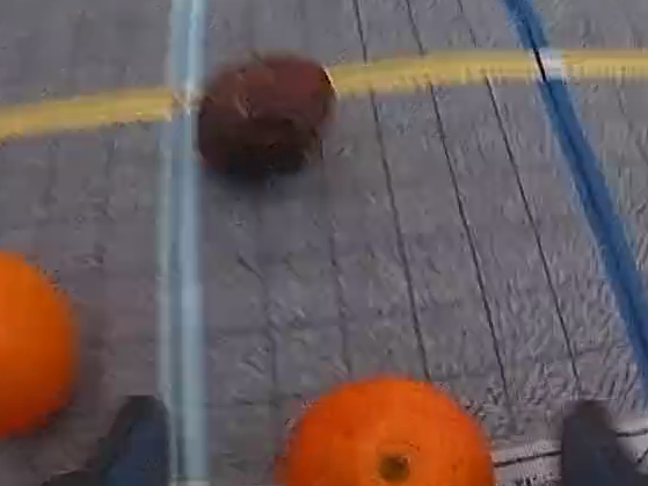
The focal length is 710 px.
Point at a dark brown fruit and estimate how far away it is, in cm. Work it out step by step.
Location: (263, 113)
Edge pixels: (197, 117), (329, 117)
Span in the image = 329 − 197 = 132 px
Actual span ≈ 3.1 cm
Distance = focal length × actual span ÷ span in the image = 710 × 3.1 ÷ 132 = 16.7 cm
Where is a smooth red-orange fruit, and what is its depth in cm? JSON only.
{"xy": [386, 469], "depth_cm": 10.9}
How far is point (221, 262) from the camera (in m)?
0.16
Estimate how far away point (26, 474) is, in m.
0.13
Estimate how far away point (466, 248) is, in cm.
16.5
